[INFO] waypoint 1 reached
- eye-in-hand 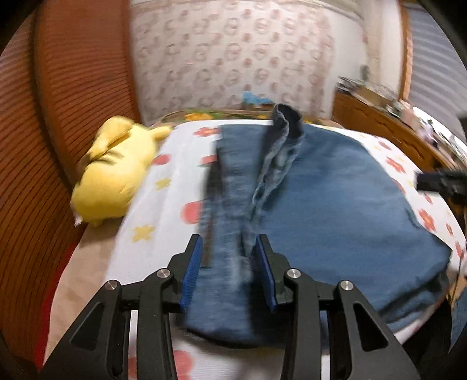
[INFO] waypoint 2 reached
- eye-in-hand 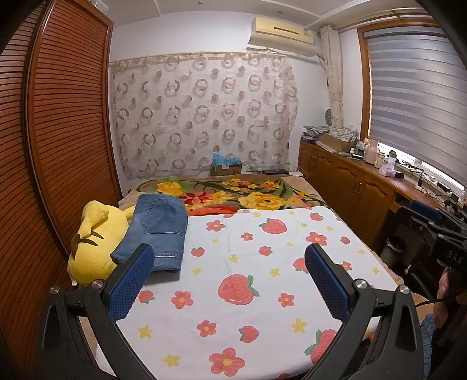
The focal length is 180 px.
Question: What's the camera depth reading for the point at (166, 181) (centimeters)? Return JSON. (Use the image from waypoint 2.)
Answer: {"result_cm": 141.6}

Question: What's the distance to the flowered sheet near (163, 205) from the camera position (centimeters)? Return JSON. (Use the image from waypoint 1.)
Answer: {"result_cm": 19.5}

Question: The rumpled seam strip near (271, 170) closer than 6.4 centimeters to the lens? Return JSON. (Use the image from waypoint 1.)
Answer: {"result": false}

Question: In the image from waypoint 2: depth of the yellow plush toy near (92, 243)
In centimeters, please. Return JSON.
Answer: {"result_cm": 48.2}

